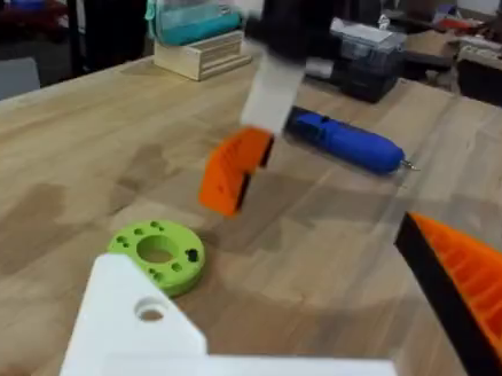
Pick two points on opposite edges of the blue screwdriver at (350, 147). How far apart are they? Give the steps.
Physical size ≈ 4.4 cm
Edges: (346, 159), (359, 129)
Size in the image = √((359 − 346)² + (159 − 129)²) = 33 px
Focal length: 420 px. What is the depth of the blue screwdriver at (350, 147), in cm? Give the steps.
Distance from the camera = focal length × physical size ÷ size in the image = 420 × 4.4 ÷ 33 = 56.0 cm
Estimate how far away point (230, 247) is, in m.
0.425
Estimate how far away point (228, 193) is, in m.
0.309
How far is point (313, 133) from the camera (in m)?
0.597
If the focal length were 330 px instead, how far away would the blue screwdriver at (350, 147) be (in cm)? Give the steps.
Distance from the camera = focal length × physical size ÷ size in the image = 330 × 4.4 ÷ 33 = 44.0 cm
